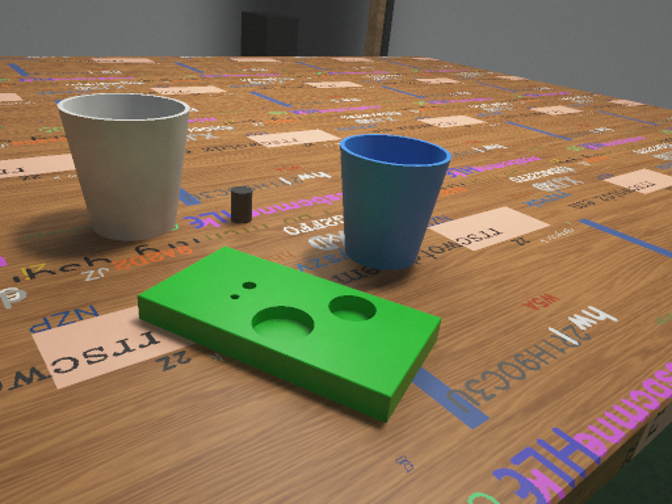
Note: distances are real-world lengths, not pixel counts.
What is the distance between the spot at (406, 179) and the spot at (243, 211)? 144 mm
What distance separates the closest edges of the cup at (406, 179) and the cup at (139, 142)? 107 mm
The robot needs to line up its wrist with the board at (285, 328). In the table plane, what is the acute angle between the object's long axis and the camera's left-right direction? 27 degrees
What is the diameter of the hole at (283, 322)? 33 mm
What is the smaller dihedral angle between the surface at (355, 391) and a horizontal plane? 89 degrees
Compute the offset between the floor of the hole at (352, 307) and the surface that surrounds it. 10 mm
